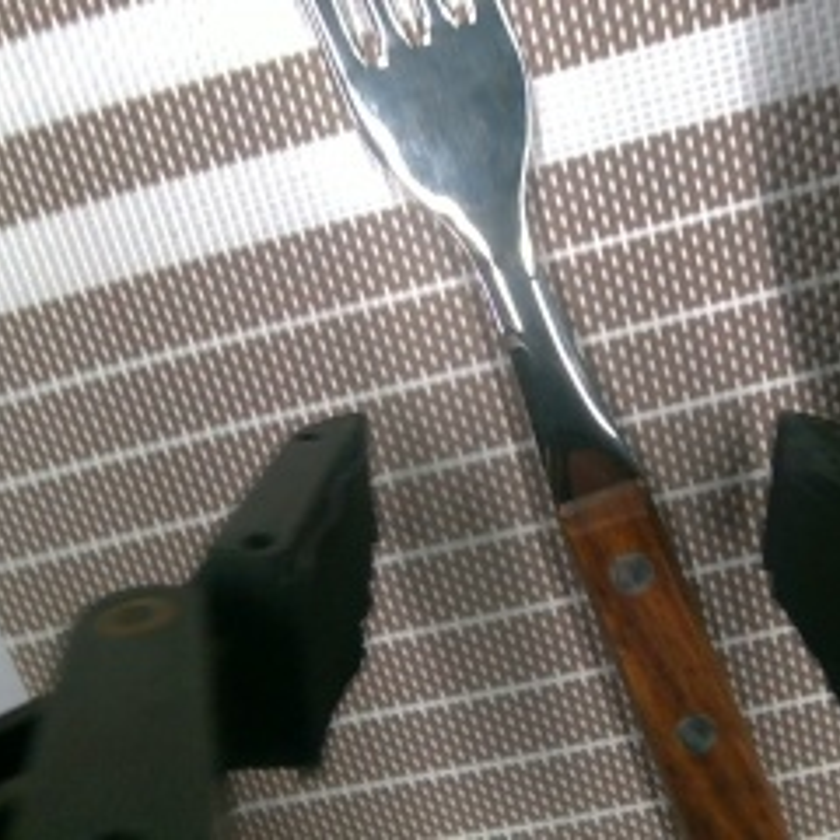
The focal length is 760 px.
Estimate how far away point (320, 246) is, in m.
0.108
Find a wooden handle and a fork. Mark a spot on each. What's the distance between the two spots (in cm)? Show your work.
Wooden handle: pixel (698, 733), depth ≈ 11.3 cm
Fork: pixel (425, 57), depth ≈ 10.1 cm
Offset across the image ≈ 10.3 cm
Depth offset = 11.3 - 10.1 = 1.2 cm
Total distance = √(offset across the image² + depth offset²) = √(10.3² + 1.2²) = 10.4 cm
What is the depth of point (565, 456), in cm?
11.2
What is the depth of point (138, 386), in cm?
11.4
